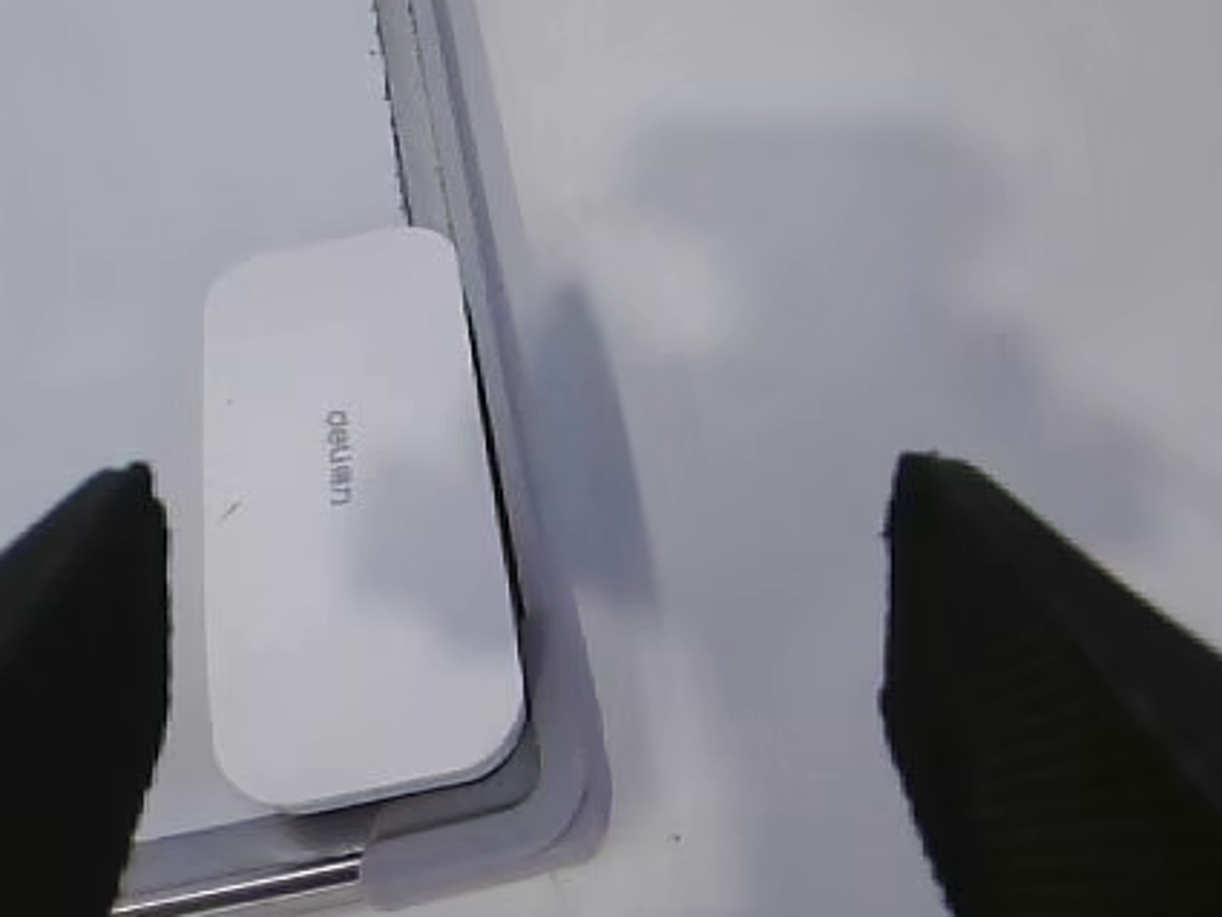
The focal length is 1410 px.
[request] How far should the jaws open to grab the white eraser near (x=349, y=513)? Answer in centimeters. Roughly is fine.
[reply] My estimate is 6 cm.
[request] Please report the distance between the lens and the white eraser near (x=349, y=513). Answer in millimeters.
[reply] That's 293 mm.
